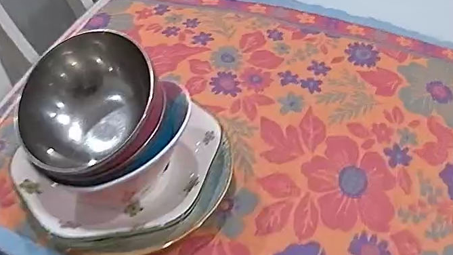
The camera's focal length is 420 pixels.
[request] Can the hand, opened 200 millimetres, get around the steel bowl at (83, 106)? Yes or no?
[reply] Yes.
